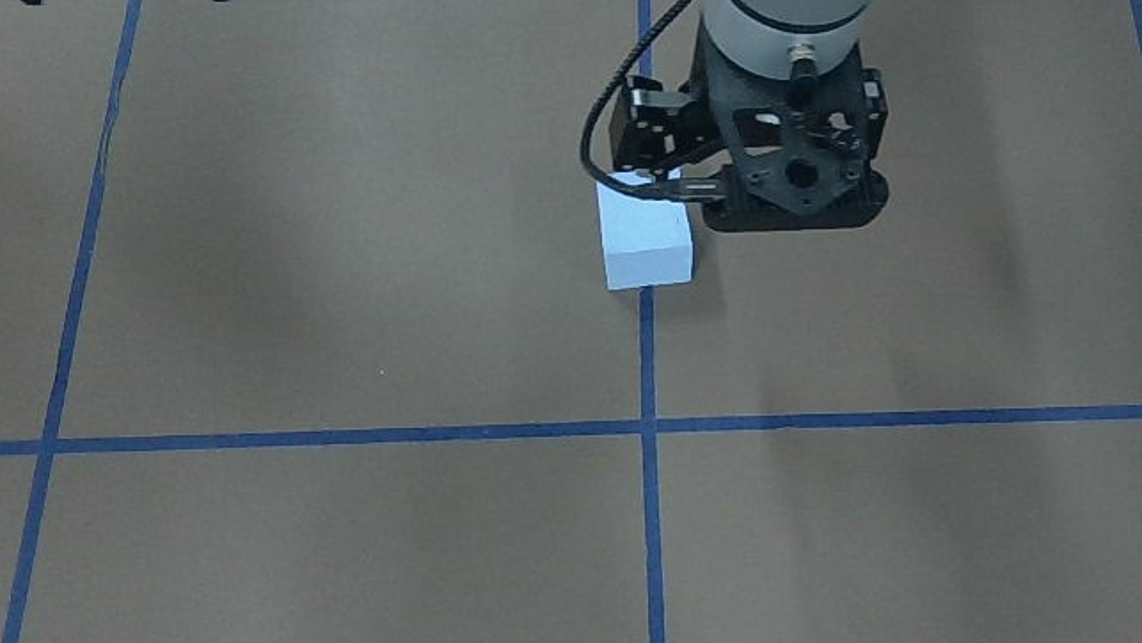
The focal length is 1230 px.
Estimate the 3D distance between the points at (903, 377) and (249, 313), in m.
0.46
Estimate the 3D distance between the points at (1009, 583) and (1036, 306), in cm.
20.1
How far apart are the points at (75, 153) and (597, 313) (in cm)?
40.5
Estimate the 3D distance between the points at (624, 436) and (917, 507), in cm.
20.2
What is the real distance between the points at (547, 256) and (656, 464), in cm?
17.3
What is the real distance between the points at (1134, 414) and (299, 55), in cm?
67.2
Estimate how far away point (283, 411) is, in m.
0.82
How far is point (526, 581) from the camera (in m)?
0.79
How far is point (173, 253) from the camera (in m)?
0.88
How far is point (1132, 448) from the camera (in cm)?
84.6
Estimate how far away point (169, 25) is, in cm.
94.6
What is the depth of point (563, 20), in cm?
97.0
